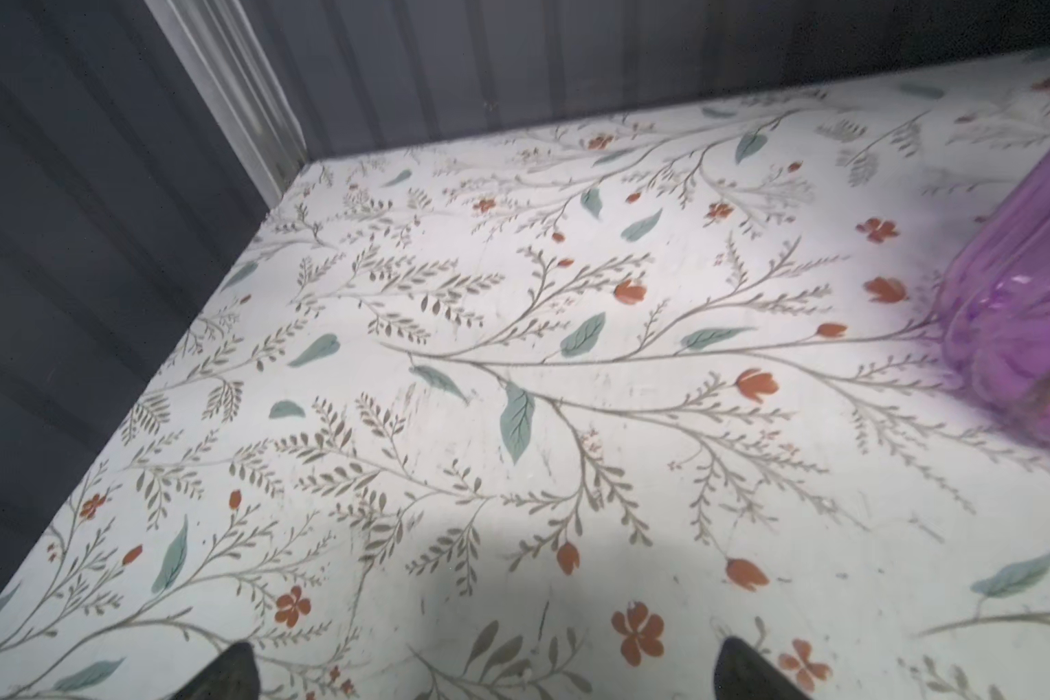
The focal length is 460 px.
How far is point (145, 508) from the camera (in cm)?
22.6
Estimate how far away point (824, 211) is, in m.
0.23
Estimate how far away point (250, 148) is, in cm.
42.3
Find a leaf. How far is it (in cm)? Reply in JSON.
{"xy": [581, 340], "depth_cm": 22.3}
